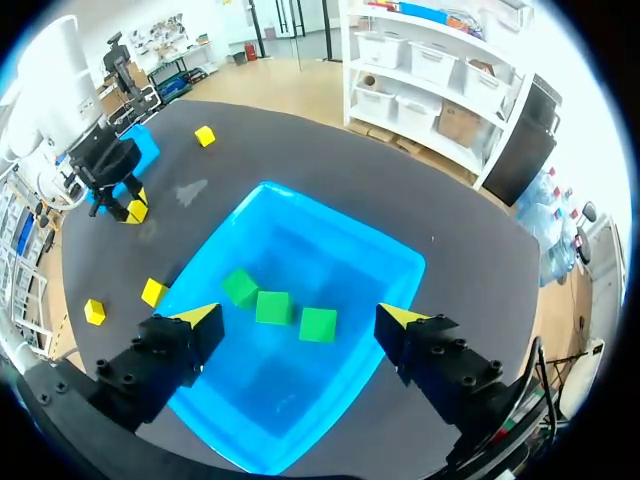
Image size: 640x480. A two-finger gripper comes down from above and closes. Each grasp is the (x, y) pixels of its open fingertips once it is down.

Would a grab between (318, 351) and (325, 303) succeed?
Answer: Yes

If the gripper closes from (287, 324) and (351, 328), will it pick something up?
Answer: No

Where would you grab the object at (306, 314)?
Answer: [[317, 356], [320, 297]]

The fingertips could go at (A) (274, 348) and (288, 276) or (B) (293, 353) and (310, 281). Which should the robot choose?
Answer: A

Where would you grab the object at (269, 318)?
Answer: [[263, 341], [294, 280]]

